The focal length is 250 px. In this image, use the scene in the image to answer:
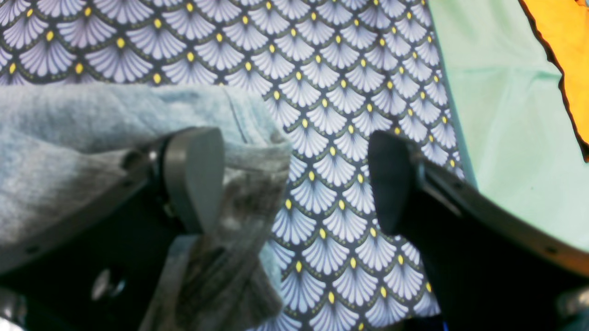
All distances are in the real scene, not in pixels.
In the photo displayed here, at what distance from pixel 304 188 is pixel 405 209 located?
9.8cm

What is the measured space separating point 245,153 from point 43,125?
9.4 cm

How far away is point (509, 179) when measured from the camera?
0.831 feet

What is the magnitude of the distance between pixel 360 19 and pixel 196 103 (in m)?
0.179

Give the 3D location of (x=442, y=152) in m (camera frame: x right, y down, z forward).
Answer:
(0.127, -0.012, 0.217)

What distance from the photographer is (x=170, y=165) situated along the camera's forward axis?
68 millimetres

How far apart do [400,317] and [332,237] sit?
0.071 metres

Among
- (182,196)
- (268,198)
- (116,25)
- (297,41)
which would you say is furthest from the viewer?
(297,41)

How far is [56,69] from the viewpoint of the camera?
0.138 m

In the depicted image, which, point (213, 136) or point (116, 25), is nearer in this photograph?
point (213, 136)

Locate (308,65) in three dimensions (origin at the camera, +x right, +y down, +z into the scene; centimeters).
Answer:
(1.0, -7.8, 19.7)

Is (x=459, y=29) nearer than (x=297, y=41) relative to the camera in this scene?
No

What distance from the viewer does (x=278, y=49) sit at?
192 millimetres

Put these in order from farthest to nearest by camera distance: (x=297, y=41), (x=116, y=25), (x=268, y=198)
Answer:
(x=297, y=41) > (x=116, y=25) > (x=268, y=198)

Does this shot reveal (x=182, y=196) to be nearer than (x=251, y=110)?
Yes

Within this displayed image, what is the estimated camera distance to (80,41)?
146mm

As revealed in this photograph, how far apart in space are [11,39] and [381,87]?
0.242 meters

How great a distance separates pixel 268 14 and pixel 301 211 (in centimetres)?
15.4

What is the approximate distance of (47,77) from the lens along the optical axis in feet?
0.444

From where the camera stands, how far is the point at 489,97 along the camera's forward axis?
0.276 metres

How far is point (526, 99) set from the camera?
12.00 inches

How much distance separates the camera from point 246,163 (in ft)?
0.415

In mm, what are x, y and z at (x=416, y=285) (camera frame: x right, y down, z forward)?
(86, 85, 178)
